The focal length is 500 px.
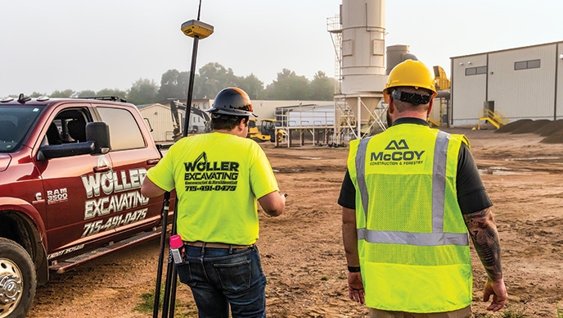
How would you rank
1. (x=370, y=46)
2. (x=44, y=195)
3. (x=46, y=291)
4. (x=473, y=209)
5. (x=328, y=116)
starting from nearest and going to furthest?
(x=473, y=209) < (x=44, y=195) < (x=46, y=291) < (x=370, y=46) < (x=328, y=116)

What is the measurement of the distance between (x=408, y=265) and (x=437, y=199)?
36 centimetres

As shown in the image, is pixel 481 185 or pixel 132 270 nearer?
pixel 481 185

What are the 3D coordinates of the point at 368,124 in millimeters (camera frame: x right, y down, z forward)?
(6663, -2596, 38031)

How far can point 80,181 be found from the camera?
5.22m

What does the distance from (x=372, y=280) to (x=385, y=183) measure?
20.6 inches

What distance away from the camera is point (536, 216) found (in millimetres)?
9836

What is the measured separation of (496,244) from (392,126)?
0.81 metres

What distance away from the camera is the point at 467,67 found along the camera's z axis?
48188 mm

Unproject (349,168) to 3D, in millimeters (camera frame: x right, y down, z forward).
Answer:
(378, 53, 2783)

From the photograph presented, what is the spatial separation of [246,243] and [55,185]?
2.79 metres

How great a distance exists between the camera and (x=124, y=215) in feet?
19.2

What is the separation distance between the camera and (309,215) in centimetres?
1053

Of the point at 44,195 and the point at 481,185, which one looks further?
the point at 44,195

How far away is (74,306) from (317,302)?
2565 mm

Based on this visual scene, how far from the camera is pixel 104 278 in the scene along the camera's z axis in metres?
6.21

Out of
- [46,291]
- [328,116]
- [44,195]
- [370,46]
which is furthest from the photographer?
[328,116]

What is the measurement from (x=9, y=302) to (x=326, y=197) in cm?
925

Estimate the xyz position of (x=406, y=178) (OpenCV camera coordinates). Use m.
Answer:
(0.63, 0.10, 2.52)

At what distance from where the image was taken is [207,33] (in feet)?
13.0

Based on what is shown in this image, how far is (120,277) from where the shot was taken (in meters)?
6.25

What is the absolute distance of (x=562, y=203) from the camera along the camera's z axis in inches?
442

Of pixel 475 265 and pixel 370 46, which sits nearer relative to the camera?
pixel 475 265
